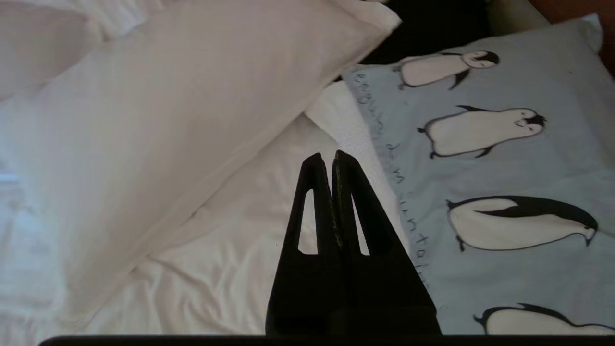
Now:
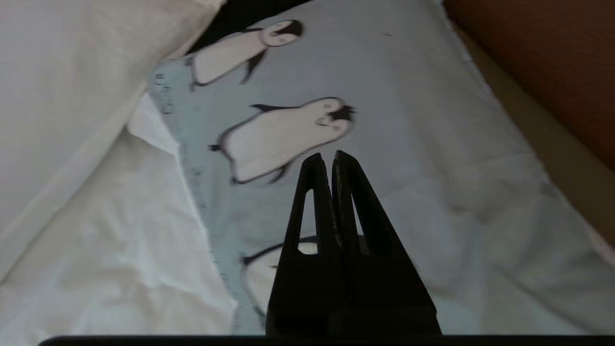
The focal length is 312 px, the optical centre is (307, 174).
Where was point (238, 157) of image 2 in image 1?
[439, 139]
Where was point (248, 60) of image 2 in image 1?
[455, 75]
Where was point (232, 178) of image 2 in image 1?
[433, 152]
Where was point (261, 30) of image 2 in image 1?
[461, 55]
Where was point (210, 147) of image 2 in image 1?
[418, 129]
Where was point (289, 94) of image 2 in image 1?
[489, 101]
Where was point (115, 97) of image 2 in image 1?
[308, 86]
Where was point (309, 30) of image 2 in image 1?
[503, 60]
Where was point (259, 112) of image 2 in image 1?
[465, 111]
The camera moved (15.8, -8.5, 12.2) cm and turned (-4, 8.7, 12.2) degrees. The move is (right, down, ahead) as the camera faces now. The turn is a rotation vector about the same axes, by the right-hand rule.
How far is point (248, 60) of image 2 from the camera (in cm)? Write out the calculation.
Match in image 1: (455, 75)
Lens distortion: small
Without the rotation = (455, 75) rotated by (4, -8.7, -12.2) degrees = (379, 33)
Disparity in x = 379 − 248 = 131 px
Pixels from centre = 379 − 307 = 72 px
Depth = (focal length × move right − pixels from centre × move ahead) ÷ disparity = (312 × 15.8 − 72 × 12.2) ÷ 131 = (4929.6 − 878.4) ÷ 131 = 4051.2 ÷ 131 = 30.9 cm
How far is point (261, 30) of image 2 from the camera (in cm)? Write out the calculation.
Match in image 1: (461, 55)
Lens distortion: small
Without the rotation = (461, 55) rotated by (4, -8.7, -12.2) degrees = (380, 12)
Disparity in x = 380 − 261 = 119 px
Pixels from centre = 380 − 307 = 73 px
Depth = (focal length × move right − pixels from centre × move ahead) ÷ disparity = (312 × 15.8 − 73 × 12.2) ÷ 119 = (4929.6 − 890.6) ÷ 119 = 4039 ÷ 119 = 33.9 cm
